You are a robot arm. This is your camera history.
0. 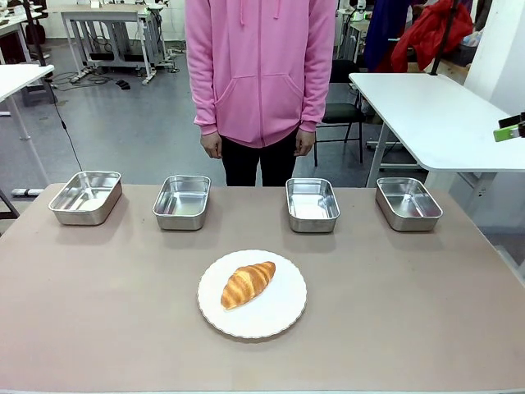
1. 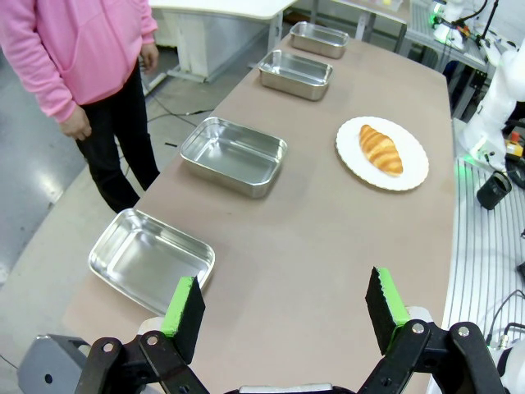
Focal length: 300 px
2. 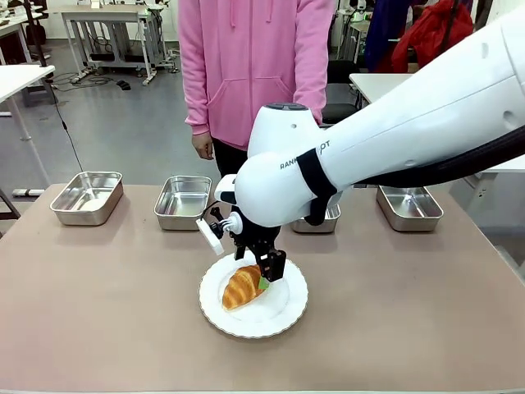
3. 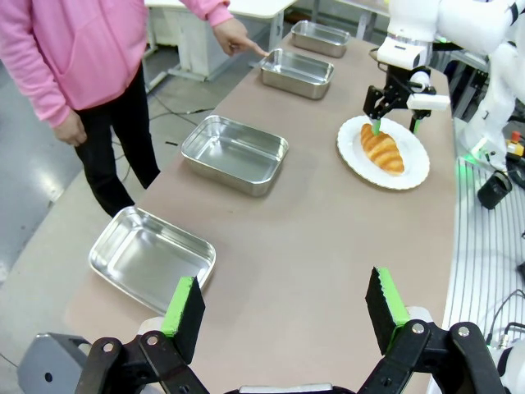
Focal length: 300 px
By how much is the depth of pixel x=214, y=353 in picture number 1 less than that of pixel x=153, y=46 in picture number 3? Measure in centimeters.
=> 203.0cm
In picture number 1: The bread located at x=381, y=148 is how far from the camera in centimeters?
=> 59.2cm
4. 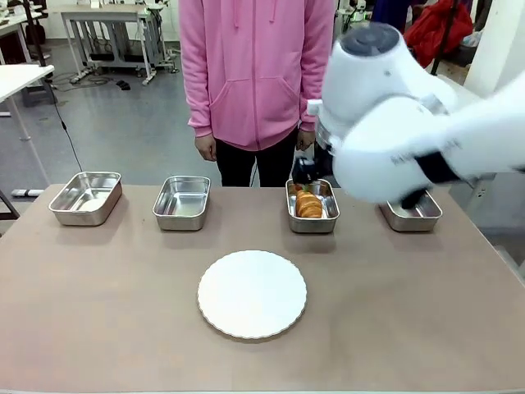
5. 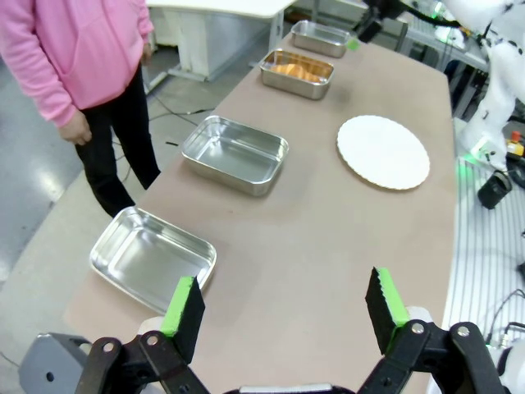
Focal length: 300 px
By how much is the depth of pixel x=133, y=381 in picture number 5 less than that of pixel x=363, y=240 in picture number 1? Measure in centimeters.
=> 42.3cm
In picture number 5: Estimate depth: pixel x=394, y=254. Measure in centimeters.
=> 49.7cm
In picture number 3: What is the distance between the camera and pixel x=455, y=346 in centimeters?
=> 7.8cm
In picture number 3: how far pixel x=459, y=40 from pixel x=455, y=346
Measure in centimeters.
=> 52.5cm
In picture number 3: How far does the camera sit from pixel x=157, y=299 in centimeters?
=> 42.5cm
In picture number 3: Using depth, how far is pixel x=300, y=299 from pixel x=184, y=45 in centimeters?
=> 221.2cm
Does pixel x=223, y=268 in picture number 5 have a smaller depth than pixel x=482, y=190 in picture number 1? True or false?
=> True
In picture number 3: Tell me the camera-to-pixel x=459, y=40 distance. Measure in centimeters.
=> 38.0cm
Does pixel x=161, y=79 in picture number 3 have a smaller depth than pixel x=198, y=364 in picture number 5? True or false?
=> False
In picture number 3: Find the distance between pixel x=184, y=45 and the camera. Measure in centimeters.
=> 205.2cm
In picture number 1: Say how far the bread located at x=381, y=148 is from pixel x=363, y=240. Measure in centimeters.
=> 21.4cm
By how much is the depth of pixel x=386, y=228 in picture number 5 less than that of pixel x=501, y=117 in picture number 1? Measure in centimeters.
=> 18.4cm
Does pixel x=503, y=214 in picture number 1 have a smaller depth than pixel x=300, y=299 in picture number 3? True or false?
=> False
